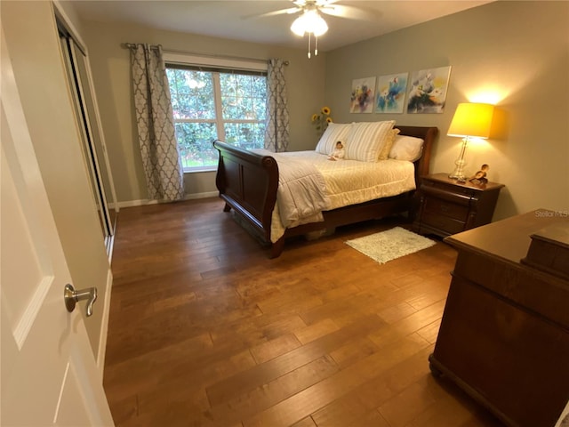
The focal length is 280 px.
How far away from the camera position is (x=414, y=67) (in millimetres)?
3350

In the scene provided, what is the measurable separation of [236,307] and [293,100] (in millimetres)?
3813

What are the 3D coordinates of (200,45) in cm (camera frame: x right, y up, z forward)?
(-116, 231, 380)

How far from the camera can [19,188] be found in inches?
21.2

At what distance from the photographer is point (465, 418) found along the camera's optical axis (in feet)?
4.05

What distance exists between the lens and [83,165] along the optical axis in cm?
184

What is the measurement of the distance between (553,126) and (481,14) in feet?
4.24

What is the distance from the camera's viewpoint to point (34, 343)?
48 centimetres

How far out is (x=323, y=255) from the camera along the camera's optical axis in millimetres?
2648

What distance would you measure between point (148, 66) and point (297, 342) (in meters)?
3.74

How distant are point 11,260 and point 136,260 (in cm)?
229

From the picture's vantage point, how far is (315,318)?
1837mm

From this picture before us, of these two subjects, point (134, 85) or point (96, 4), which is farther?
point (134, 85)

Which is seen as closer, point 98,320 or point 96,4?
point 98,320

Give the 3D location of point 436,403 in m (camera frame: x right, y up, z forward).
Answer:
(0.71, -0.90, 1.30)

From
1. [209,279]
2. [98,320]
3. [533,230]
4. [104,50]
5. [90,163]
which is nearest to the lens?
[533,230]

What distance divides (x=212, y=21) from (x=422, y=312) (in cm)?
371

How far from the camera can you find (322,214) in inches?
109

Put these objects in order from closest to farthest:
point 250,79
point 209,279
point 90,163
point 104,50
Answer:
point 209,279 → point 90,163 → point 104,50 → point 250,79

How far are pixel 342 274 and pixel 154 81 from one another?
337 cm

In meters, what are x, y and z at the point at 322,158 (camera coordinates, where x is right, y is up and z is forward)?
(0.49, 0.70, 3.54)

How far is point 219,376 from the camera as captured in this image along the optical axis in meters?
1.43

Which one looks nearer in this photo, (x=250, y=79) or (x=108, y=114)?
(x=108, y=114)
